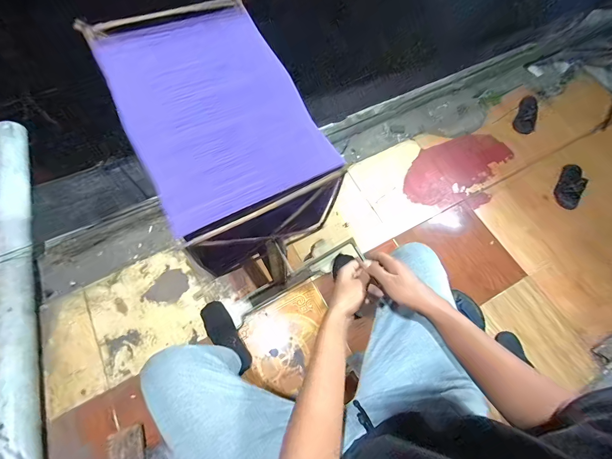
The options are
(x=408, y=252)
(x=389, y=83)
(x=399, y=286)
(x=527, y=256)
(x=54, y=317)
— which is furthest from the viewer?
(x=389, y=83)

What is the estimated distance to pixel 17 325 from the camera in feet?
3.320

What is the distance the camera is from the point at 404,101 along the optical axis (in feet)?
4.759

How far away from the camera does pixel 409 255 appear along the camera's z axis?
2.287 feet

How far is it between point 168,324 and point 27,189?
829 mm

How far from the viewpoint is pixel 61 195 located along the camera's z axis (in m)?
1.325

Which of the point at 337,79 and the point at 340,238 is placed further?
the point at 337,79

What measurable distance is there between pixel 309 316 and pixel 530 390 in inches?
31.14

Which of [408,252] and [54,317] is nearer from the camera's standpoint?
[408,252]

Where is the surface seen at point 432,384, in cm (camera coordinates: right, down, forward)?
(22.2, 27.4, 51.7)

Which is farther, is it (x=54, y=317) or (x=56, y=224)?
(x=56, y=224)

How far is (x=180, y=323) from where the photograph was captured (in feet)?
3.609

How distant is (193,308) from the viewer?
111.7 cm

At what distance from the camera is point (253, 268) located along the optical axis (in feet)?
3.763

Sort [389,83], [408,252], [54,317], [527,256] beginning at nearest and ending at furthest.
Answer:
1. [408,252]
2. [54,317]
3. [527,256]
4. [389,83]

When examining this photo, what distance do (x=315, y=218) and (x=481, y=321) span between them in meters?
0.617

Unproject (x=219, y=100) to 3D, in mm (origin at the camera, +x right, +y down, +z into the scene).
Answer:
(-171, -254, 577)

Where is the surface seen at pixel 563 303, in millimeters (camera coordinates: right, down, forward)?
(987, 285, 1124)

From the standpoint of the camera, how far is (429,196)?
1349 mm

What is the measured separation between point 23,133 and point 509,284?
7.140ft

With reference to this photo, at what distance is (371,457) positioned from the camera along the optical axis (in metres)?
0.377

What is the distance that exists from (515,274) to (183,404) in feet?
4.122

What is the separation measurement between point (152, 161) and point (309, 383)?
465mm
